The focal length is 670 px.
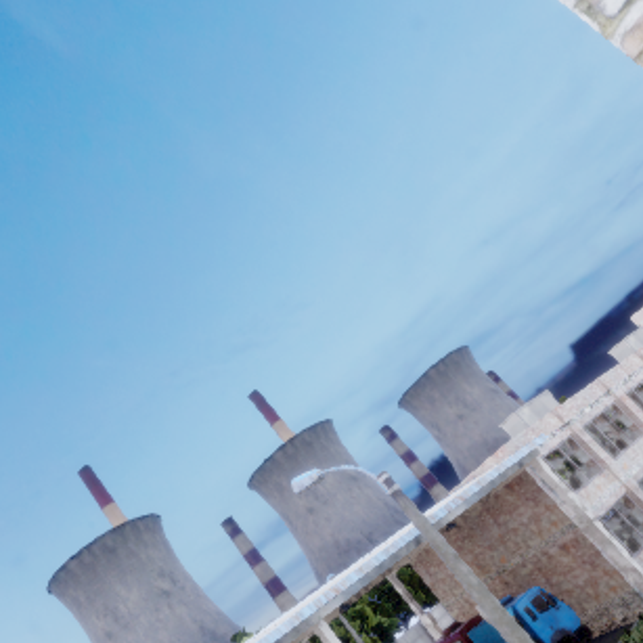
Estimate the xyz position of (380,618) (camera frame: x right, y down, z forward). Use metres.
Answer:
(4.77, 24.57, 51.96)

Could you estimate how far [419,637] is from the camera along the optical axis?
161 ft

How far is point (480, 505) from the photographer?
105 ft

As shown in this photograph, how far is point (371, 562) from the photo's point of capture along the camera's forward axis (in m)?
21.2

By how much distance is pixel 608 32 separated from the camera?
4.55 metres

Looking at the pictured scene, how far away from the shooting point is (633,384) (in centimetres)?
3717

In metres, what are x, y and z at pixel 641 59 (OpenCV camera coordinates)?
(1.82, -1.43, 4.46)

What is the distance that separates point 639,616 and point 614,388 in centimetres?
1246

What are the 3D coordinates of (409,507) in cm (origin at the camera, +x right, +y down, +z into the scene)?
(162, 358, 1235)

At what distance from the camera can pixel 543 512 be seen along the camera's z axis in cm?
2966

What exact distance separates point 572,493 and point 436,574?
10.8 metres

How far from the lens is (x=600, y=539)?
89.2 feet

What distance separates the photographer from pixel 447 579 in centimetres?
3487

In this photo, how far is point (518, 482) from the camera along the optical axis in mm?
30201
